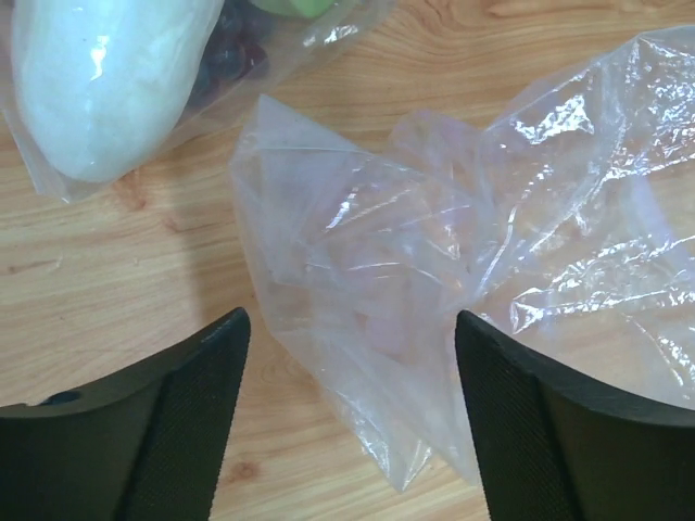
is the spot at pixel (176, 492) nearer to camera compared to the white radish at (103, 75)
Yes
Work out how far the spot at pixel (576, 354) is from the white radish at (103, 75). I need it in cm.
Roughly 30.9 cm
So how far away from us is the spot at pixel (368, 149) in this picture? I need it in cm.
Roughly 24.9 cm
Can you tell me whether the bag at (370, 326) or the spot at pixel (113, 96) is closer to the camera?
The spot at pixel (113, 96)
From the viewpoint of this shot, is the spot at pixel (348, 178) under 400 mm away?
Yes
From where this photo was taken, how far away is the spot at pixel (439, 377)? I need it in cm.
Roughly 25.4 cm
